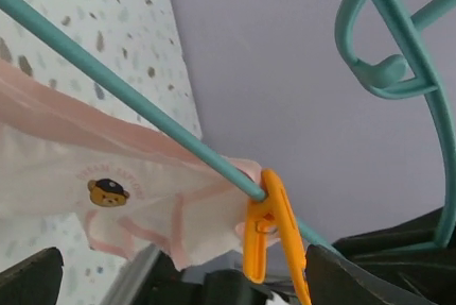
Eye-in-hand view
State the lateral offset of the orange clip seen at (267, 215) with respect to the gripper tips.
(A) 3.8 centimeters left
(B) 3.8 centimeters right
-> (B)
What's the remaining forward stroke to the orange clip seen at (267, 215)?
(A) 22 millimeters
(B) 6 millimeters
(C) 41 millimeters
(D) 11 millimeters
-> (C)
